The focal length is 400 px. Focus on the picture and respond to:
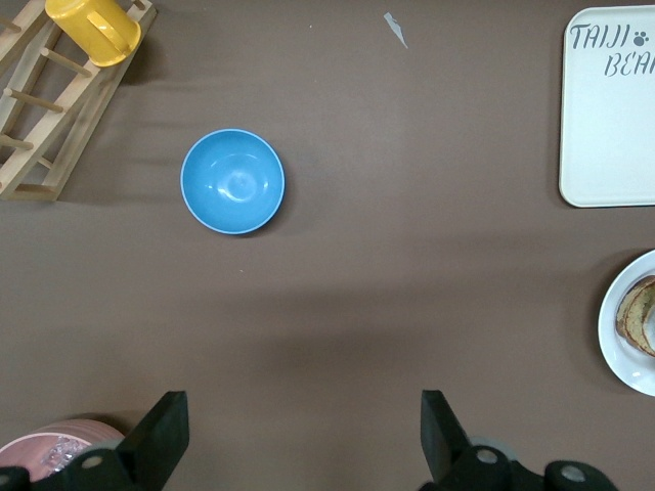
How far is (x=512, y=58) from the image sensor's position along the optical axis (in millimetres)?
540

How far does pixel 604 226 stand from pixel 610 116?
0.154 meters

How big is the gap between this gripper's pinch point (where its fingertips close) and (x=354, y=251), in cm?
41.4

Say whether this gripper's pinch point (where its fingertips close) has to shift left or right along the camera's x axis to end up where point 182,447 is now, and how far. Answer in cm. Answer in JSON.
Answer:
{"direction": "left", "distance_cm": 4.4}

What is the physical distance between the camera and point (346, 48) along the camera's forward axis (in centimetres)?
54.0

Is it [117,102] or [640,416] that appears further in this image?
[640,416]

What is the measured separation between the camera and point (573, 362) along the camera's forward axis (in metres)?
0.589

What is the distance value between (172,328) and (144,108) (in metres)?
0.318

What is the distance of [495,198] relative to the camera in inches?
22.12

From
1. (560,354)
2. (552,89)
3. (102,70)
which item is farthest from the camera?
(560,354)

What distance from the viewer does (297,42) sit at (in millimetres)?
540

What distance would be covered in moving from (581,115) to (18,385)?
914 millimetres

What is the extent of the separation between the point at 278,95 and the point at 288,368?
394mm

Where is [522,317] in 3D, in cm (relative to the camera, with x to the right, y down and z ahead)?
(28.2, 10.0, 58.2)

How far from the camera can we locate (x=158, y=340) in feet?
1.930

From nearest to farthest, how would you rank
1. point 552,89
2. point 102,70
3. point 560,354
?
point 102,70, point 552,89, point 560,354

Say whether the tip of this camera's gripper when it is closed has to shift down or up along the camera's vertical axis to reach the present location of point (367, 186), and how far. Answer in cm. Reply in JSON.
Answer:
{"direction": "up", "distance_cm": 15.2}

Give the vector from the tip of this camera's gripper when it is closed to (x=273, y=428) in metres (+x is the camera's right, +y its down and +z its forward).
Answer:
(-0.077, 0.210, 0.439)

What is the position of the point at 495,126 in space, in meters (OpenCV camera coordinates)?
(0.230, -0.173, 0.551)

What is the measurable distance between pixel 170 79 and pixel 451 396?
613 millimetres

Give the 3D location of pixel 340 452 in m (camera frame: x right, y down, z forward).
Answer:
(0.014, 0.312, 0.607)

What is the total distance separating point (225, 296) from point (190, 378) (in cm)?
14.0

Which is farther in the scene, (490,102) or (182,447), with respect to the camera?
(490,102)

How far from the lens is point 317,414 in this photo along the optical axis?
1.969ft

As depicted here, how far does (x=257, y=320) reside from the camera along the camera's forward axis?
0.584 m

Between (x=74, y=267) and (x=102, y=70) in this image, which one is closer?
(x=102, y=70)

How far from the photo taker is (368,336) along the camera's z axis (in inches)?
23.05
